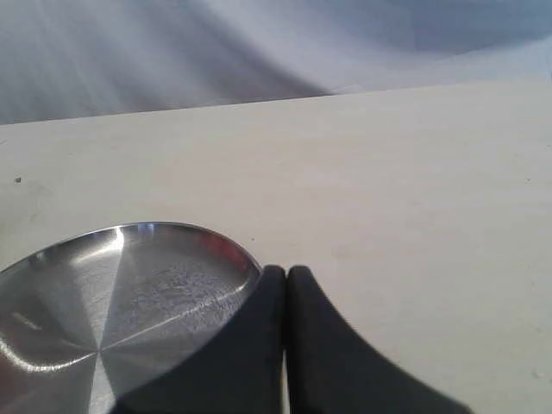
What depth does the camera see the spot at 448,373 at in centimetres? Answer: approx. 26.6cm
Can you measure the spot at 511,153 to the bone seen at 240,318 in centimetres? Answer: not in view
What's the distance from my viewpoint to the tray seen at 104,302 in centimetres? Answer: approx. 32.4cm
